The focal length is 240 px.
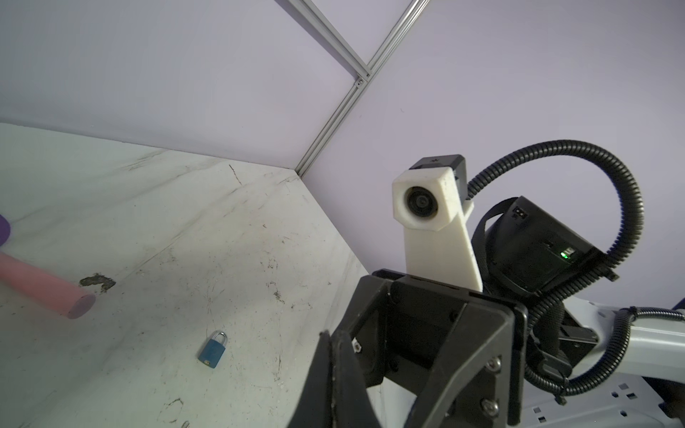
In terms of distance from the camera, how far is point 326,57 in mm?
646

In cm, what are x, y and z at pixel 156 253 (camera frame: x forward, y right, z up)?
(36.4, -27.2, -6.1)

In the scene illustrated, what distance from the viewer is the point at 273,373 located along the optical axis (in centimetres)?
36.0

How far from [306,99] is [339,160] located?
0.22 m

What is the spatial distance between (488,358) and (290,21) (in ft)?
2.05

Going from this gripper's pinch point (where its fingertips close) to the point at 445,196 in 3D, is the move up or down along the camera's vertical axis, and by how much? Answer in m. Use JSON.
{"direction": "up", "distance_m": 0.058}

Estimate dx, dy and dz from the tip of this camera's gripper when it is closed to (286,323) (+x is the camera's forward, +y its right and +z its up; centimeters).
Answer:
(33.7, -8.9, -13.8)

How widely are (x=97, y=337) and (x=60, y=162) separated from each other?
269 mm

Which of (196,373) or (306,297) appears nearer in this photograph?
(196,373)

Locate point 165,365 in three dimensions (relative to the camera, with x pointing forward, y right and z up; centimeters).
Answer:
(28.5, -20.3, -17.1)

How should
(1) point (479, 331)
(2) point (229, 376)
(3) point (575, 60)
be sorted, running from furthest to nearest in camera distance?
(3) point (575, 60)
(2) point (229, 376)
(1) point (479, 331)

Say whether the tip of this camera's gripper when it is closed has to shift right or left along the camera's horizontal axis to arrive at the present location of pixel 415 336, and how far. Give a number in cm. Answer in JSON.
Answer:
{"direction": "right", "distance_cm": 5.4}

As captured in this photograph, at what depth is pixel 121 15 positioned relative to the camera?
35.9 centimetres

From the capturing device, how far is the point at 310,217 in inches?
28.85

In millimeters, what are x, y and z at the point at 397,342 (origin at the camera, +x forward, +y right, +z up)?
(172, 44, -89)

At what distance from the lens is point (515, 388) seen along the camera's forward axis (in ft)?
0.44

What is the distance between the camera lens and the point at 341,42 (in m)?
0.60

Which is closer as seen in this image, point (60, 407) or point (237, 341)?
point (60, 407)

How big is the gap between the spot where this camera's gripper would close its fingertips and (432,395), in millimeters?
44

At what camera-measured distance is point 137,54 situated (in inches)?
15.84

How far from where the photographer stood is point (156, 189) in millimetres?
440

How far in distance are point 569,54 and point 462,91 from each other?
0.714ft

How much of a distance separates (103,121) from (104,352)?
1.279 feet

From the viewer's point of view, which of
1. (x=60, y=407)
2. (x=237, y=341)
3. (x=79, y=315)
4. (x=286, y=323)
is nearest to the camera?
(x=60, y=407)

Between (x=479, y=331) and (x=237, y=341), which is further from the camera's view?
(x=237, y=341)

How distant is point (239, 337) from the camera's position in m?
0.36

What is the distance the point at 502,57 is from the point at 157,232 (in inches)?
32.97
